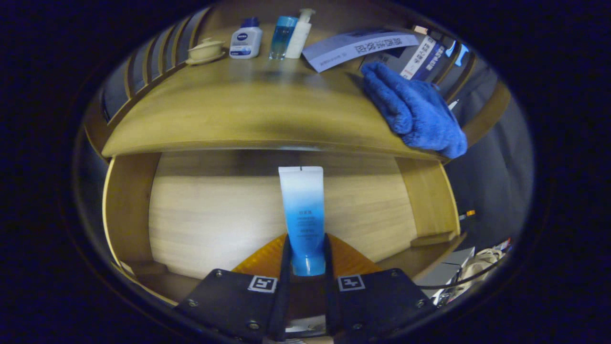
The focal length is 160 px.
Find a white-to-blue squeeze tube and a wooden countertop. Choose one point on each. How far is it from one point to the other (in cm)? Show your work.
White-to-blue squeeze tube: pixel (302, 210), depth ≈ 12.7 cm
Wooden countertop: pixel (248, 114), depth ≈ 12.8 cm
Difference in the image plane ≈ 11.3 cm
Depth difference = 12.8 - 12.7 = 0.1 cm
Straight-line distance = √(difference in the image plane² + depth difference²) = √(11.3² + 0.1²) = 11.3 cm
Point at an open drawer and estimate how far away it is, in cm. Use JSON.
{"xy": [210, 215], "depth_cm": 16.9}
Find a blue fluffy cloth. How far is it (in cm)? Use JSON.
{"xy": [415, 112], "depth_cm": 13.1}
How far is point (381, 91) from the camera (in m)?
0.164
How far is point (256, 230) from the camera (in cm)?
17.7
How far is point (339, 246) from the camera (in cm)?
12.0
